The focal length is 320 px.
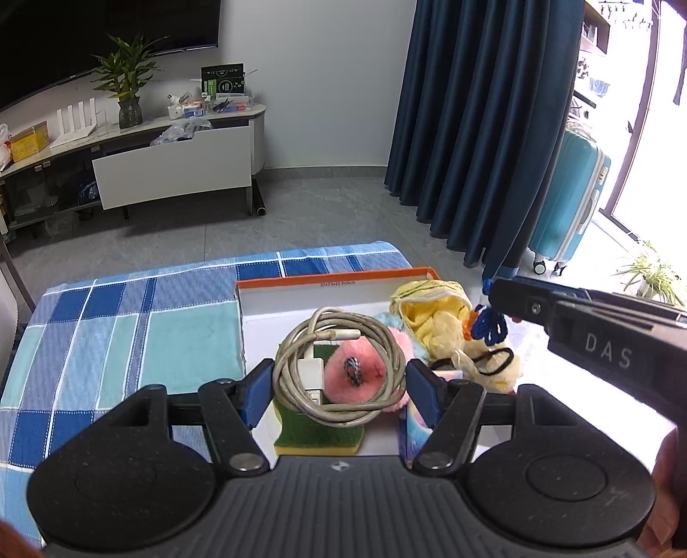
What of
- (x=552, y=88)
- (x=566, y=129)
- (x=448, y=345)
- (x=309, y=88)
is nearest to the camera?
(x=448, y=345)

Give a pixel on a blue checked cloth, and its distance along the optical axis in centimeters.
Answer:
(129,335), 26.6 centimeters

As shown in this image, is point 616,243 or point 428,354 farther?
point 616,243

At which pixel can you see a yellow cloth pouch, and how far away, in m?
(434,318), 0.264 m

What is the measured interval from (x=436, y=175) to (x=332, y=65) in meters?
0.633

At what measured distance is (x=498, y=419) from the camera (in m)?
0.085

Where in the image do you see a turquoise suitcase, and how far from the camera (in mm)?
[567, 202], 890 mm

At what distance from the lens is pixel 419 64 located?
997 millimetres

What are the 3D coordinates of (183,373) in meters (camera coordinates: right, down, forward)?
(-0.141, 0.066, 0.248)

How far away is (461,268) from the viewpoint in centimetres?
104.1

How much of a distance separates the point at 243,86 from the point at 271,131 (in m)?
0.257

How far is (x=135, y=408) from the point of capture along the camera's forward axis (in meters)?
0.075

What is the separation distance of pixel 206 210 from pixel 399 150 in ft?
2.675

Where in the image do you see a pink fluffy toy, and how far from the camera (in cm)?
[369, 380], 17.8 cm

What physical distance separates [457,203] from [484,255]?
7.98 inches

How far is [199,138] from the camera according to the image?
796 millimetres

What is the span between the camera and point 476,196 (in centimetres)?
94.2

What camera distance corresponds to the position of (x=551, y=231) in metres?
0.977

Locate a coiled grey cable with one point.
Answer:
(344, 316)

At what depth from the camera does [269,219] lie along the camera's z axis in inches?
44.07

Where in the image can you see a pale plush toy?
(494, 369)

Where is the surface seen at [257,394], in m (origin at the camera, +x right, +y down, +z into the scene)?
(-0.033, 0.036, 0.110)
